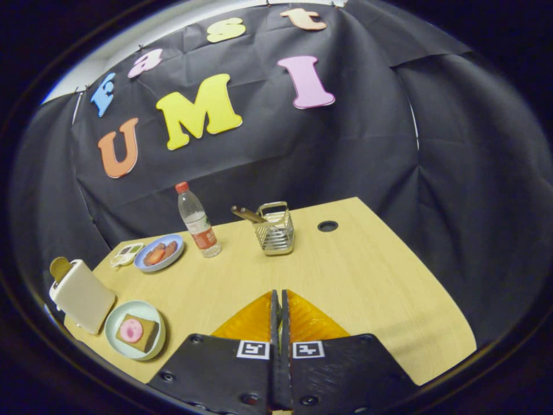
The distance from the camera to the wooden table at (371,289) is 10.2 inches.
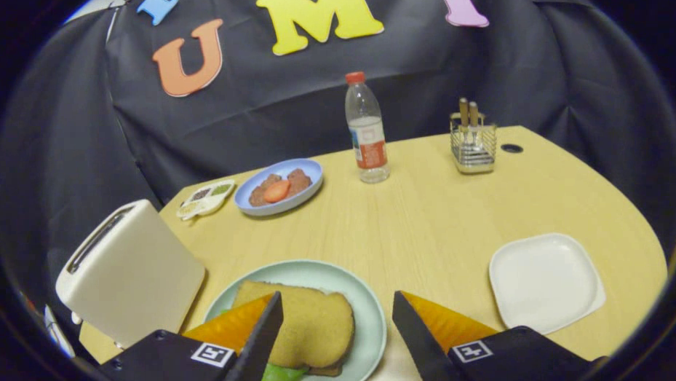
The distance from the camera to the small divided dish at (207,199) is 22.1 inches.
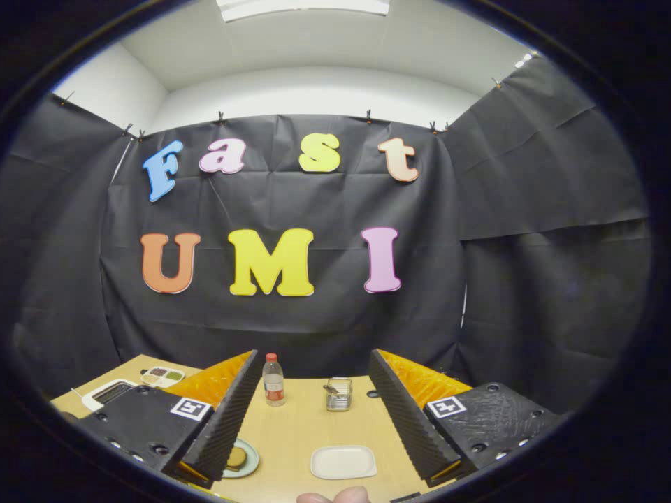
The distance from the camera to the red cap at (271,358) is 21.7 inches.
